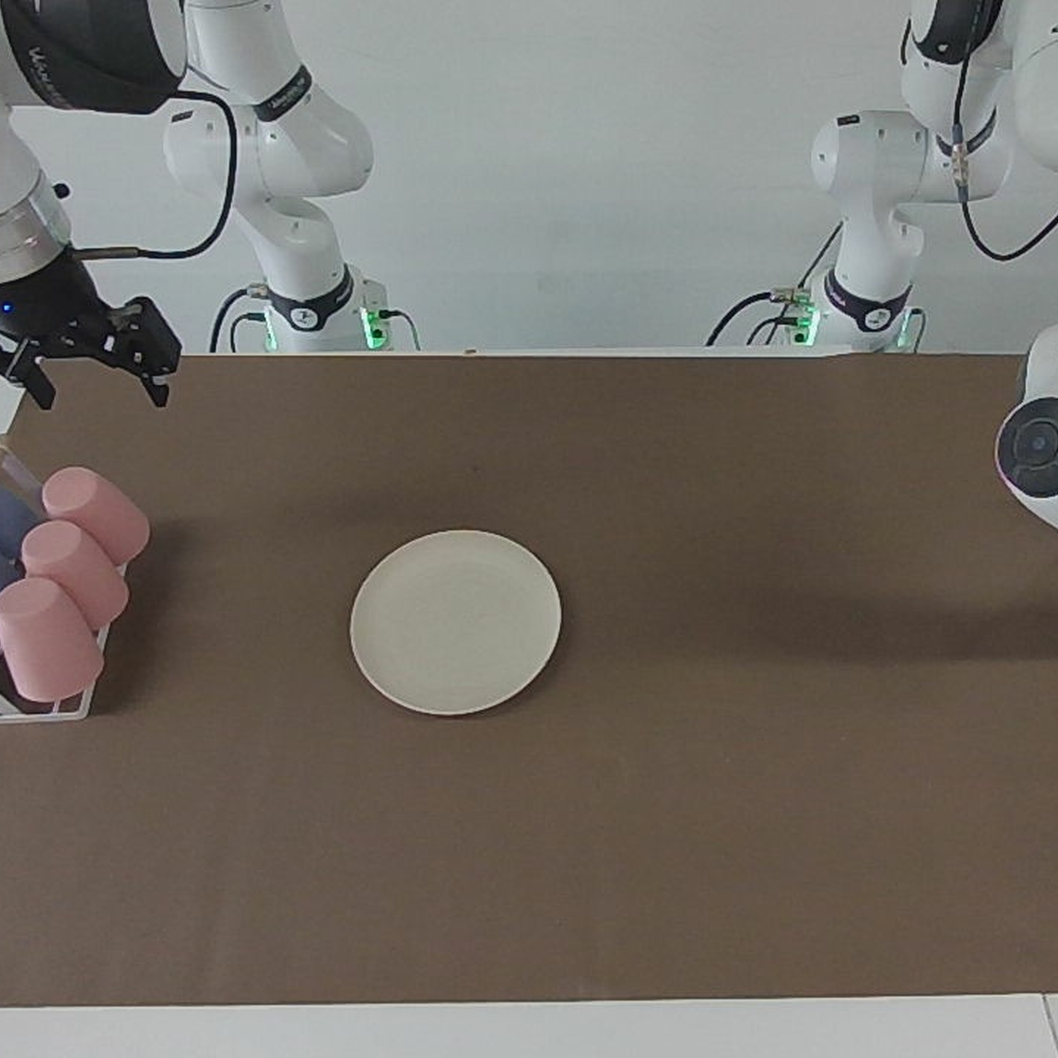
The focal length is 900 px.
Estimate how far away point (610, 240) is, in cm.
184.6
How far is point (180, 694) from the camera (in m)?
0.944
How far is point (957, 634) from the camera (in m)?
0.996
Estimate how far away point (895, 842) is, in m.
0.869
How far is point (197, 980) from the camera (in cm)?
78.8
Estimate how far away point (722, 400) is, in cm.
120.6
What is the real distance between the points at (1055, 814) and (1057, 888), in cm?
7.2
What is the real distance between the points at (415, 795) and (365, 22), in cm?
125.4
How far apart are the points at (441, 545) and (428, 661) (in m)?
0.143
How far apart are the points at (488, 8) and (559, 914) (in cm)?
136.5
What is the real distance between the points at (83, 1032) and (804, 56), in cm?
167.4
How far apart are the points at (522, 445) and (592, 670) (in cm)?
33.1
